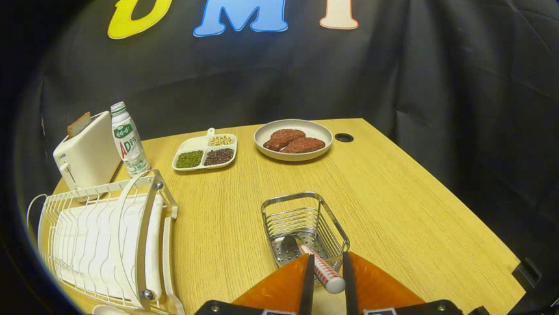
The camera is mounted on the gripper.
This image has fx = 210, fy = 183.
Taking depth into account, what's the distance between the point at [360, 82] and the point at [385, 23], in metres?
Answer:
0.376 m.
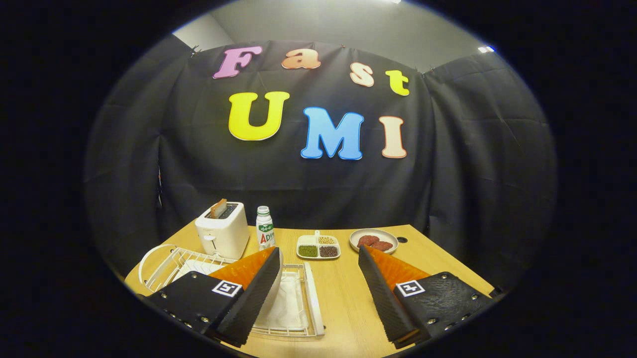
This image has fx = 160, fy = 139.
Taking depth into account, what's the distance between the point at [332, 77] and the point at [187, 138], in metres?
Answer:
0.931 m.
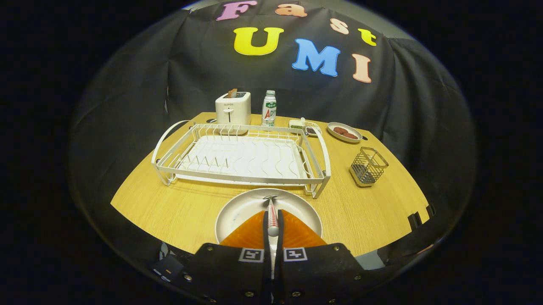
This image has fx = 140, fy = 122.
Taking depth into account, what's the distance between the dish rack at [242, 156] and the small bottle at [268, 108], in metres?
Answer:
0.268 m.
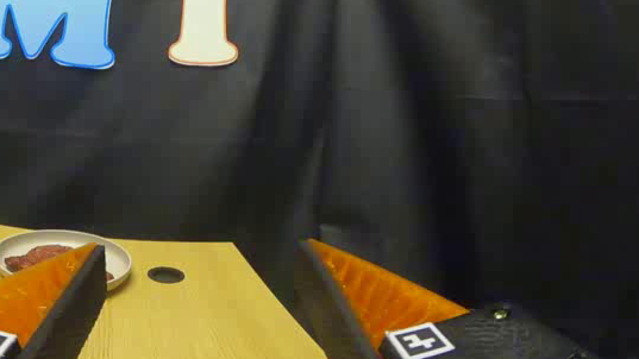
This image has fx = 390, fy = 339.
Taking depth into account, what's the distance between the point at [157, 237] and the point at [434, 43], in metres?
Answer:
0.781 m.
